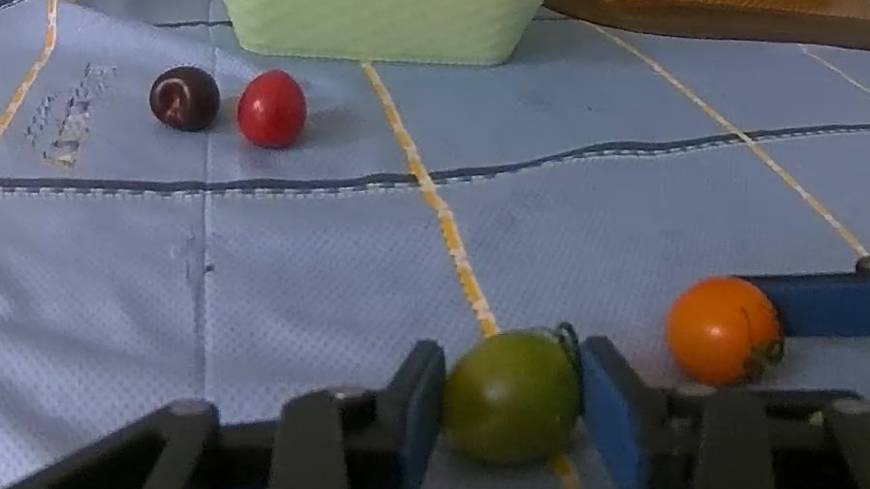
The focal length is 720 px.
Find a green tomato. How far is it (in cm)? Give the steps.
Location: (512, 398)
Opposite edges: (504, 332), (518, 467)
Apparent size = sqrt((518 - 504)**2 + (467 - 332)**2) = 136 px
Physical size ~ 3.0 cm
Distance from the camera = focal length * physical size / apparent size = 720 * 3.0 / 136 = 15.9 cm
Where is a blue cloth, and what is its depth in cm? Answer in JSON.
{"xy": [69, 301], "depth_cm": 16.2}
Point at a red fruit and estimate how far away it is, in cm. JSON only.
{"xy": [272, 109], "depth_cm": 23.6}
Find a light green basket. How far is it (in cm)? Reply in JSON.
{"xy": [369, 11], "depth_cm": 30.6}
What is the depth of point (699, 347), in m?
0.18
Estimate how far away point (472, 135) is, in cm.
28.0
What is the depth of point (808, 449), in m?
0.09
